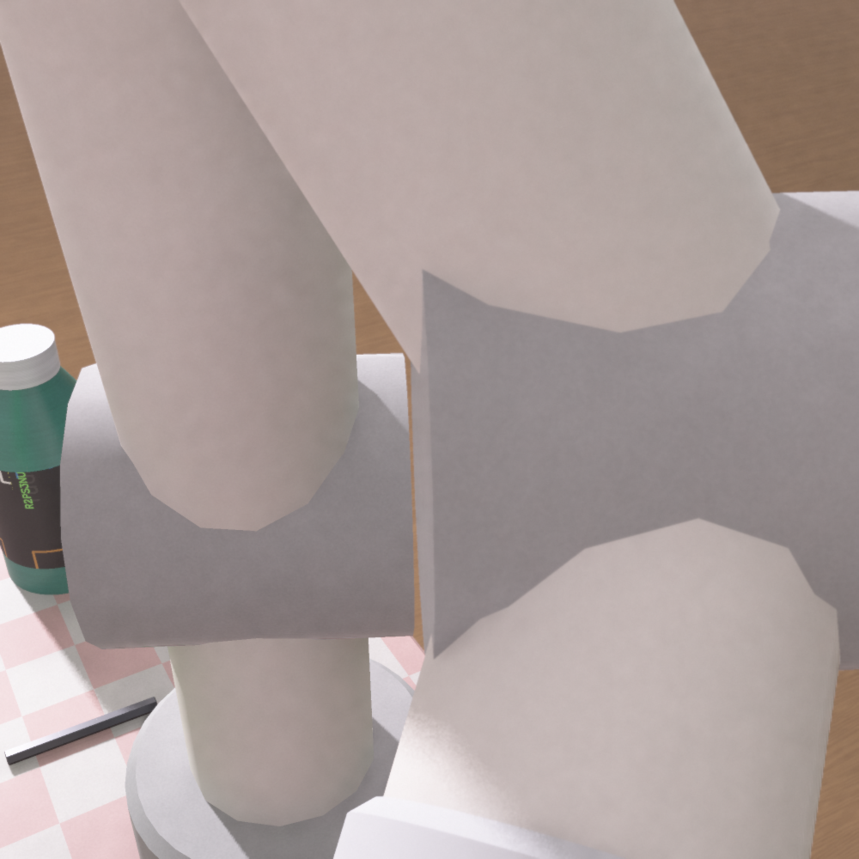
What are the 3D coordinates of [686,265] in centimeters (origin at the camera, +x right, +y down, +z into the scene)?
(3.5, -2.2, 15.2)

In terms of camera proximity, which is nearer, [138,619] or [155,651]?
[138,619]

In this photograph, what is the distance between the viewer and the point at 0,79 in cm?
392.3

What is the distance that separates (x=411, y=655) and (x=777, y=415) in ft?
1.075

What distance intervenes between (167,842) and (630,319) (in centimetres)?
26.4

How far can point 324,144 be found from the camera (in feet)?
0.503

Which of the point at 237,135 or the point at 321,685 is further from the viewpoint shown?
the point at 321,685

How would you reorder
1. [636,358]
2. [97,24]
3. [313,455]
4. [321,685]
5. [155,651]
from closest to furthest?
[636,358], [97,24], [313,455], [321,685], [155,651]

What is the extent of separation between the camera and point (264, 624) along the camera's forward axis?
29.5 cm

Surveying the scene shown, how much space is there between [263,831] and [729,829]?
9.48 inches

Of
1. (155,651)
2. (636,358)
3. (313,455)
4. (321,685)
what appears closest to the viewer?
(636,358)

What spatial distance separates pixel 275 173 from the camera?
20.7cm

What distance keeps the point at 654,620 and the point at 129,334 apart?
0.437ft

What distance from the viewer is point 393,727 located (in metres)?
0.384

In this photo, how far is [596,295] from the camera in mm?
151

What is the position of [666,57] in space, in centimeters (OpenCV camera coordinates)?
(3.2, -5.0, 15.1)

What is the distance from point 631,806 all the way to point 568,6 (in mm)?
100

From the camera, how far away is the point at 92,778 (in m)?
0.410

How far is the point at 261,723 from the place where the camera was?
32.6cm

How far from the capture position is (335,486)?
0.919 feet

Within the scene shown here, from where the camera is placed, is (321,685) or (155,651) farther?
(155,651)

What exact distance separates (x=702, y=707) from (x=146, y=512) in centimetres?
17.1

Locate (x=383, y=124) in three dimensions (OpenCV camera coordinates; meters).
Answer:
(-0.006, -0.040, 0.146)
